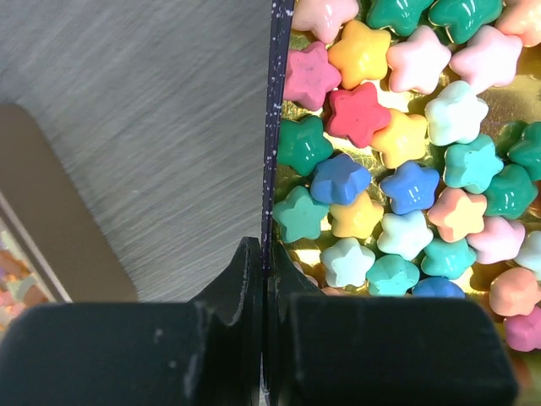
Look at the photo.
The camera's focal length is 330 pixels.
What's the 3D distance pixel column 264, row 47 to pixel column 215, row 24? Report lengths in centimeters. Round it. approximately 3 centimeters
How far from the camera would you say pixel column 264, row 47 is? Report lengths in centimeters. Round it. approximately 19 centimeters
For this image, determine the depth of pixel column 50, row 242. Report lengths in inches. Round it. approximately 8 inches
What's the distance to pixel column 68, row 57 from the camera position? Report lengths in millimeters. approximately 215 millimeters
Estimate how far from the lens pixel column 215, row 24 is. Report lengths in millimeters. approximately 189 millimeters
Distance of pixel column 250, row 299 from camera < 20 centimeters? yep
